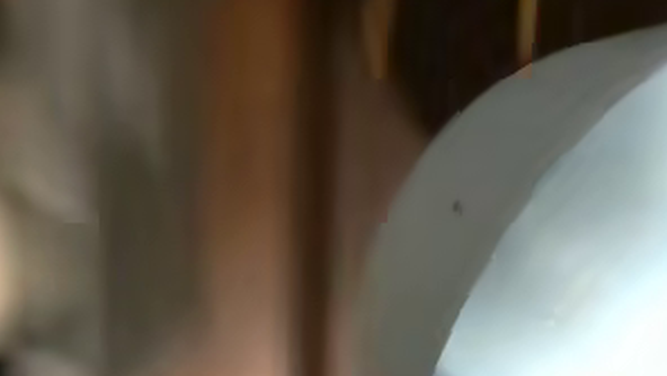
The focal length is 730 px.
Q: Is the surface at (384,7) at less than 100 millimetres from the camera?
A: no
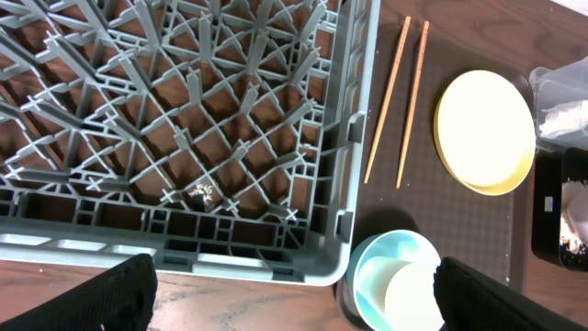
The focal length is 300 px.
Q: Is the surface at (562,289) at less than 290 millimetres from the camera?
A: no
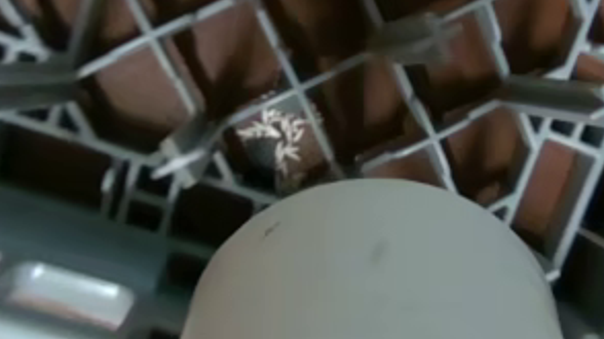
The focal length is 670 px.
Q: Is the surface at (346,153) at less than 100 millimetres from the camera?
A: no
